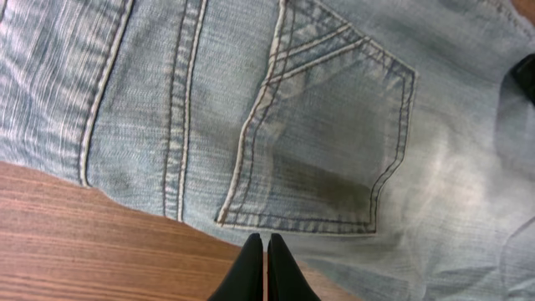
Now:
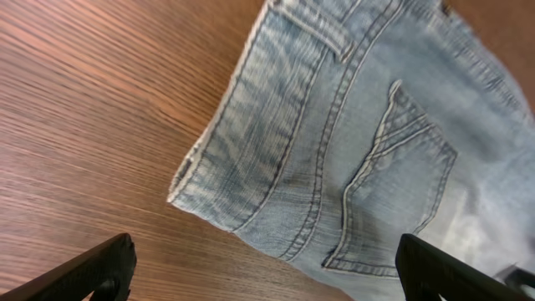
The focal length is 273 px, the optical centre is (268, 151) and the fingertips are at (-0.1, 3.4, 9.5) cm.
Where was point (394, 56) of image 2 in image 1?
out of view
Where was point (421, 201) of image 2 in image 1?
[377, 140]
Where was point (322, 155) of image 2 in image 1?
[181, 80]
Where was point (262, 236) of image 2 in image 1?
[116, 186]
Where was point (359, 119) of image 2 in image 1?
[234, 33]
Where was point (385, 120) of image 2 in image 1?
[279, 33]
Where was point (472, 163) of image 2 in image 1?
[444, 86]
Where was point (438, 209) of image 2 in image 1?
[406, 150]
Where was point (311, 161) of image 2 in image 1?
[160, 88]
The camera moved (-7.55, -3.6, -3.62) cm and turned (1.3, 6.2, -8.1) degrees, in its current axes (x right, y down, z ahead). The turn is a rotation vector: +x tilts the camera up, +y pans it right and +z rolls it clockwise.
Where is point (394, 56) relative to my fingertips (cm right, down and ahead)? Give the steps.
Match in image 1: out of view, so can't triangulate
Estimated depth ≈ 17.2 cm
Right of the camera = (x − centre x) × depth / focal length = (394 − 268) × 17.2 / 273 = 7.9 cm
Down from the camera = (y − centre y) × depth / focal length = (56 − 151) × 17.2 / 273 = -6.0 cm
Offset = (right, down, depth) − fingertips = (7.9, -6.0, 17.2) − (-0.1, 3.4, 9.5) = (8.0, -9.4, 7.7) cm
Between the fingers? no
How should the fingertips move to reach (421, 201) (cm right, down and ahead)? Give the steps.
Match in image 1: (377, 140)
Lens distortion: small
Corrected for the turn = (377, 140) rotated by (-1.3, -6.2, 8.1) degrees = (344, 159)
Disparity in x = 344 − 421 = -77 px
Pixels from centre = 344 − 268 = 76 px
Depth = (focal length × move right − pixels from centre × move ahead) / disparity = (273 × (-7.55) − 76 × (-3.62)) / (-77) = (-2061.15 − (-275.12)) / (-77) = -1786.03 / (-77) = 23.2 cm
Right of the camera ≈ 13.2 cm
Down from the camera ≈ 4.3 cm
Offset = (right, down, depth) − fingertips = (13.2, 4.3, 23.2) − (-0.1, 3.4, 9.5) = (13.3, 0.9, 13.7) cm
Between the fingers? no
